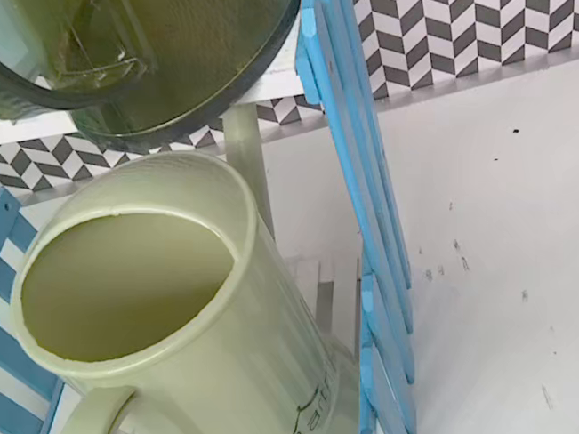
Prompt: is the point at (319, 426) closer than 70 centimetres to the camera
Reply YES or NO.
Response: YES.

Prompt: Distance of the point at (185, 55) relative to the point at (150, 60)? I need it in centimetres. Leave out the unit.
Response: 1.2

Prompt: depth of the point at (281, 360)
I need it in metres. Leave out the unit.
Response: 0.261

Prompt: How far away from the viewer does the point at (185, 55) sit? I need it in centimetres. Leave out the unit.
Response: 20.3

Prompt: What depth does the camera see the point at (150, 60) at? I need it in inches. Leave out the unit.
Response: 7.8

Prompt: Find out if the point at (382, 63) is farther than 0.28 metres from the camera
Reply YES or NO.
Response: YES.

